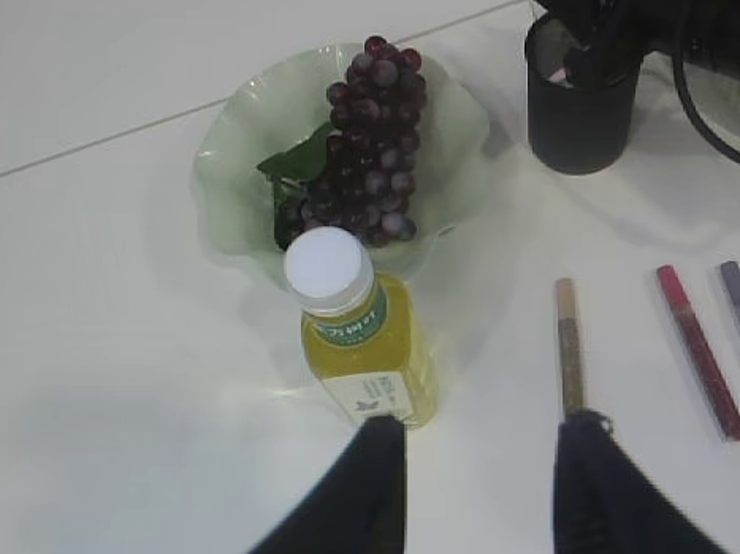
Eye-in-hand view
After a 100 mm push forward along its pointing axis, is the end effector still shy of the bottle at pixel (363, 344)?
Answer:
yes
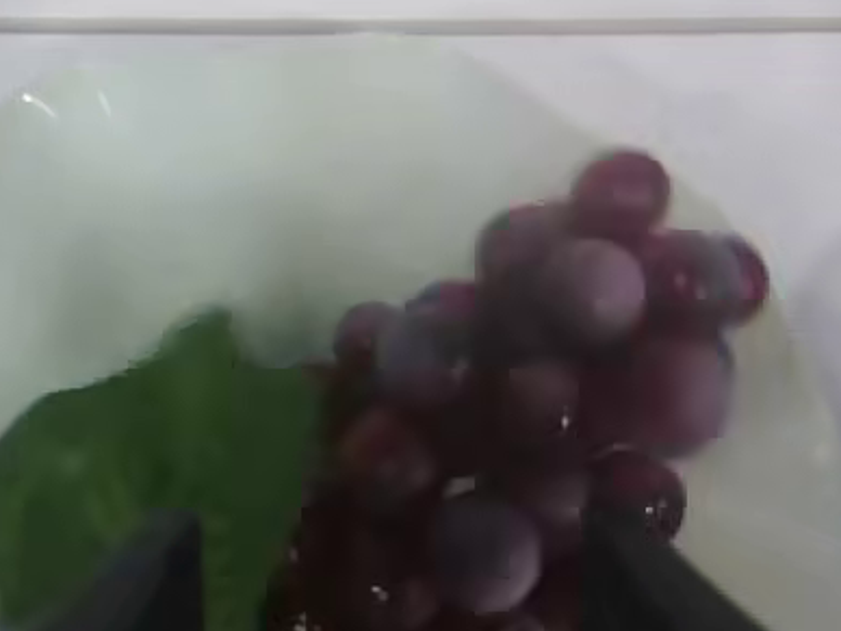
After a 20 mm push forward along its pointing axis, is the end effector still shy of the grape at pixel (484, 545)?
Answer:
yes
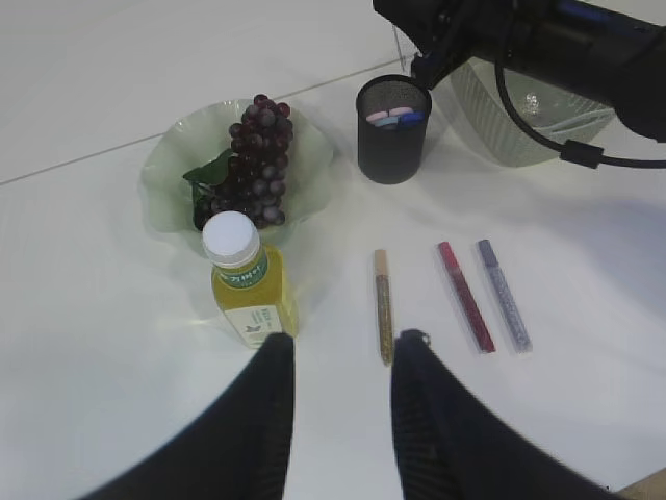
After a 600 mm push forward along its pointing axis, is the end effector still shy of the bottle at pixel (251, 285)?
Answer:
no
